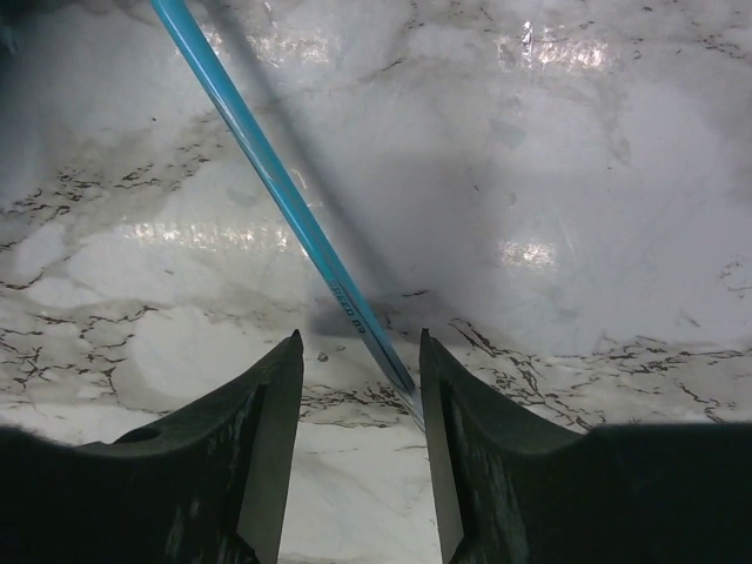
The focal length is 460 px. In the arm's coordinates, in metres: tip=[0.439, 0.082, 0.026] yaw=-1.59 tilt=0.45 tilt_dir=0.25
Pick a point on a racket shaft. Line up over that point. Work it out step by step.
Racket shaft: at (282, 194)
Where the gripper would land: (361, 342)
Error right in the picture: about -0.020 m
Error up in the picture: about 0.050 m
Picture right, in the arm's axes = (cos(yaw), sin(yaw)) = (cos(-1.59), sin(-1.59)) = (-0.019, -1.000)
Picture up, in the arm's axes = (-sin(yaw), cos(yaw)) = (1.000, -0.019)
Move = error right * picture right + error up * picture up = -0.020 * (-0.019, -1.000) + 0.050 * (1.000, -0.019) = (0.050, 0.019) m
Target = tip + move = (0.439, 0.082) + (0.050, 0.019) = (0.489, 0.101) m
Length of the move = sqrt(0.050^2 + 0.019^2) = 0.053 m
Lined up to begin with (within 0.02 m)? 0.053 >= 0.02, so no
